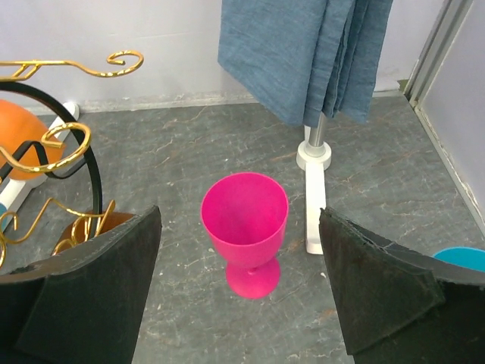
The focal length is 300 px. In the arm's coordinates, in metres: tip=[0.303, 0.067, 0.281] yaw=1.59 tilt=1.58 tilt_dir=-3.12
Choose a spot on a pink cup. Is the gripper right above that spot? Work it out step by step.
Pink cup: at (245, 208)
Where the gripper would land: (259, 337)
Gap right in the picture ≈ -0.007 m
Gap up in the picture ≈ 0.108 m
Picture right, in the arm's axes = (cos(yaw), sin(yaw)) = (cos(1.59), sin(1.59)) = (-0.019, 1.000)
Picture up, in the arm's axes = (-sin(yaw), cos(yaw)) = (-1.000, -0.019)
Move = gap right × picture right + gap up × picture up = -0.007 × (-0.019, 1.000) + 0.108 × (-1.000, -0.019) = (-0.108, -0.009) m
Target = tip + move = (0.303, 0.067) + (-0.108, -0.009) = (0.195, 0.058) m
Distance to move = √((-0.108)² + (-0.009)²) = 0.108 m
Lined up (within 0.02 m)? 0.108 ≥ 0.02, so no
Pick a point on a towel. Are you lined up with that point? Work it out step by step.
Towel: at (305, 57)
Where the gripper would land: (259, 337)
Gap right in the picture ≈ 0.062 m
Gap up in the picture ≈ 0.186 m
Picture right, in the arm's axes = (cos(yaw), sin(yaw)) = (cos(1.59), sin(1.59)) = (-0.019, 1.000)
Picture up, in the arm's axes = (-sin(yaw), cos(yaw)) = (-1.000, -0.019)
Move = gap right × picture right + gap up × picture up = 0.062 × (-0.019, 1.000) + 0.186 × (-1.000, -0.019) = (-0.187, 0.058) m
Target = tip + move = (0.303, 0.067) + (-0.187, 0.058) = (0.116, 0.125) m
Distance to move = √((-0.187)² + 0.058²) = 0.196 m
Lined up (within 0.02 m)? 0.196 ≥ 0.02, so no
